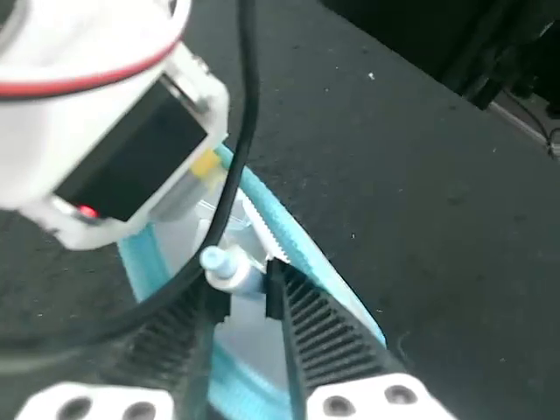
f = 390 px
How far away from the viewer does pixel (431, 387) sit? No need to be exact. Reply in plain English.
The depth of pixel (431, 387) is 10in.
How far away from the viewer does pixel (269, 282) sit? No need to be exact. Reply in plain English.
The depth of pixel (269, 282) is 5in.
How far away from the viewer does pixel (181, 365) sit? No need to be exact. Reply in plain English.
The depth of pixel (181, 365) is 3in.
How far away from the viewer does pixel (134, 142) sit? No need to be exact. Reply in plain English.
The depth of pixel (134, 142) is 4in.
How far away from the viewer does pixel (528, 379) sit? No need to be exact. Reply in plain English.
The depth of pixel (528, 379) is 11in.
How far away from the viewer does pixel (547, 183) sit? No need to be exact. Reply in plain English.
The depth of pixel (547, 183) is 13in.
